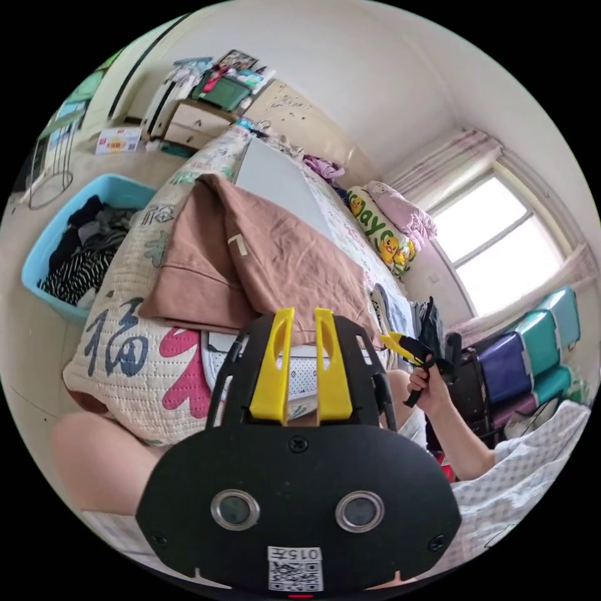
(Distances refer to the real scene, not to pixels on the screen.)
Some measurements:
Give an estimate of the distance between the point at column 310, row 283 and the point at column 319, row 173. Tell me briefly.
Approximately 193.3 cm.
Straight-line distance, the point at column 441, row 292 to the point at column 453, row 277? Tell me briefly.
They're about 22.6 cm apart.
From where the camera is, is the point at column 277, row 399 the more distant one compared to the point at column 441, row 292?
Nope.
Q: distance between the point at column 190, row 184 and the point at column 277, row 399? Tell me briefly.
About 50.5 cm, straight-line.
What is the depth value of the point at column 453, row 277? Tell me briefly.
142.1 cm.
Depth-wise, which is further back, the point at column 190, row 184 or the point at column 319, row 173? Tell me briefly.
That's the point at column 319, row 173.
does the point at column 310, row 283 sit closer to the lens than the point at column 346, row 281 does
Yep.
